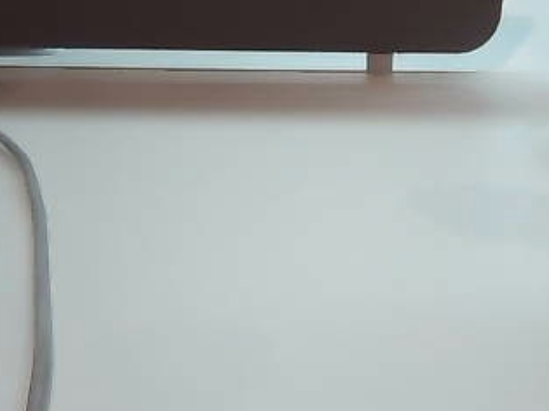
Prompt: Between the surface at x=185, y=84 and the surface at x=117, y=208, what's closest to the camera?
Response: The surface at x=117, y=208.

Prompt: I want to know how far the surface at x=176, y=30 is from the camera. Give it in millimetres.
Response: 671 millimetres.

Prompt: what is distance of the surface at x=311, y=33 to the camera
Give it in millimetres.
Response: 653 millimetres.

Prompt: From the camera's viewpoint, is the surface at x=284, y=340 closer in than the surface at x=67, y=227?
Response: Yep.

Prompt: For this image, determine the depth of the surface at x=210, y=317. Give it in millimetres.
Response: 387 millimetres.

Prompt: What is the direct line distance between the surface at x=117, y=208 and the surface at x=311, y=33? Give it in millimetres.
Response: 250 millimetres.

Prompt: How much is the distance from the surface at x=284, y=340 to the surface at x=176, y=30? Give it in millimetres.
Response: 378 millimetres.

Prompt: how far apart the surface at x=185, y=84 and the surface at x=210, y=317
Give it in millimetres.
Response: 328 millimetres.

